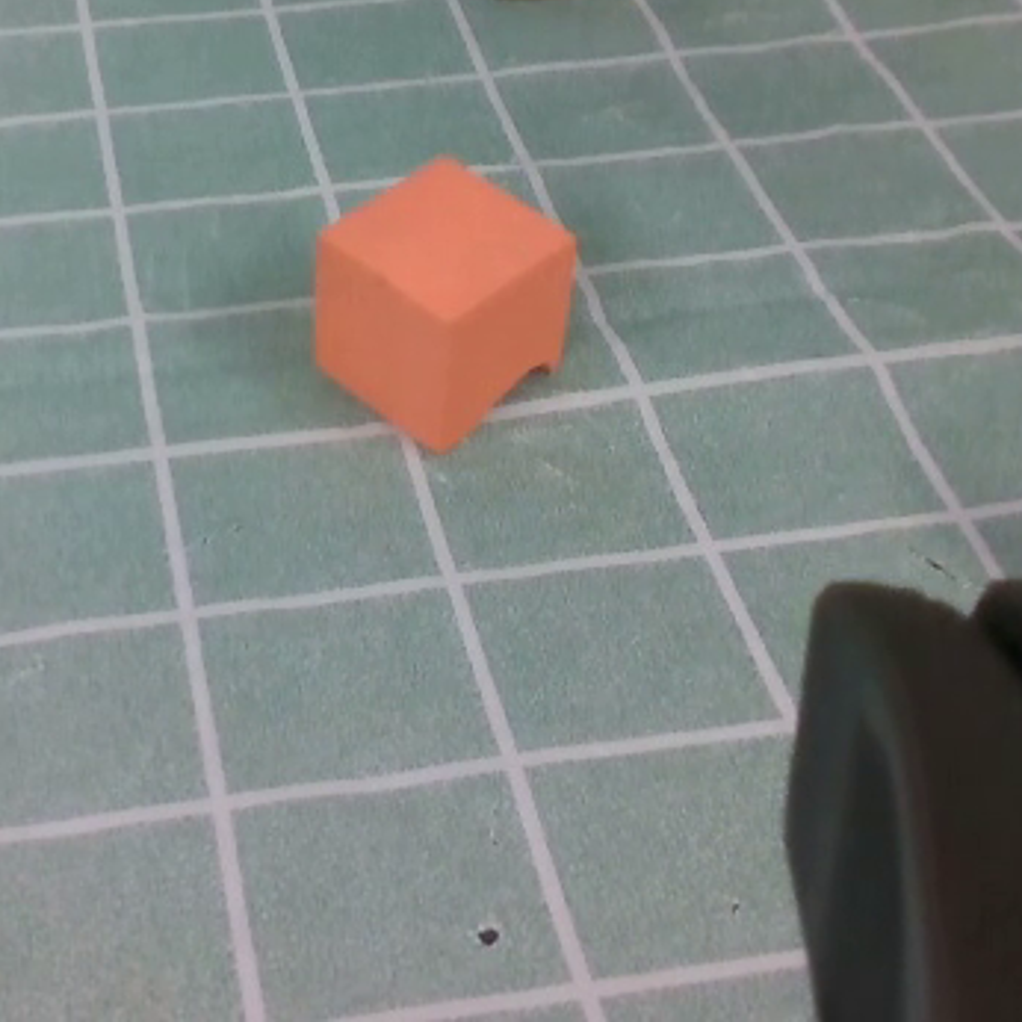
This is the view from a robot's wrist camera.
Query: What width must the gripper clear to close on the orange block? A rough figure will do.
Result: Approximately 5cm.
